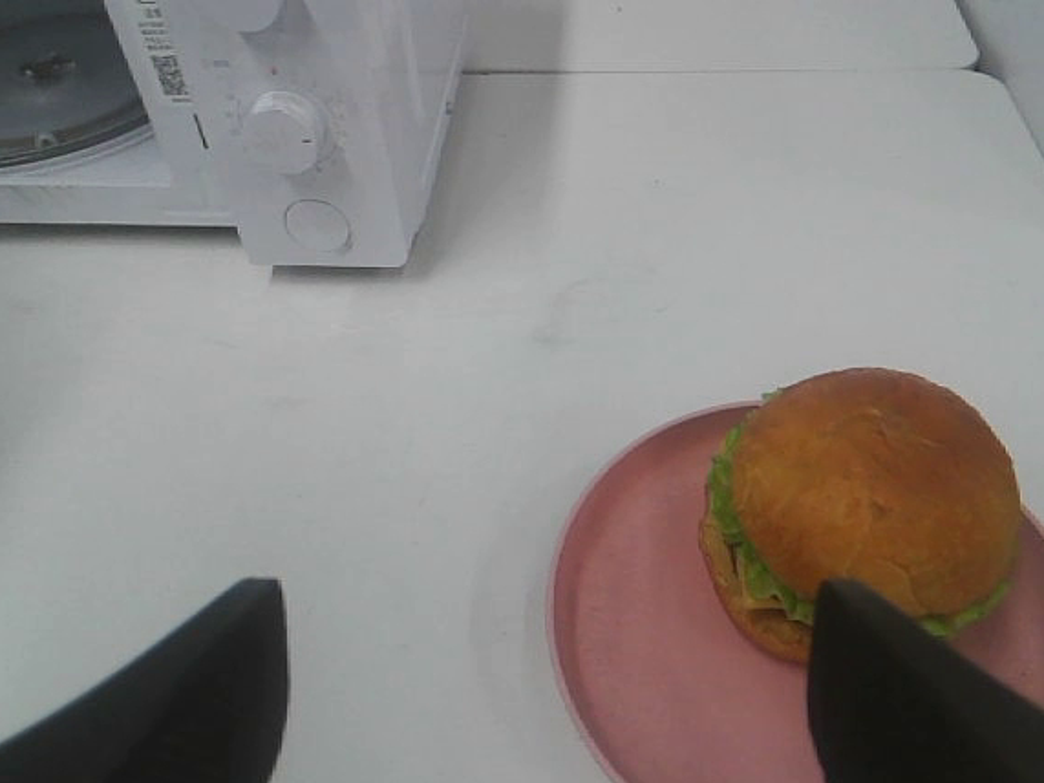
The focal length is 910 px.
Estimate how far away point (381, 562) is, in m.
0.412
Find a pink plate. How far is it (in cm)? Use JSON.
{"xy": [642, 641], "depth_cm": 37.2}
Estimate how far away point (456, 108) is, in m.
0.670
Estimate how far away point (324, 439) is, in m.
0.463
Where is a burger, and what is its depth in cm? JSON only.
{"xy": [871, 504], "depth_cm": 30.5}
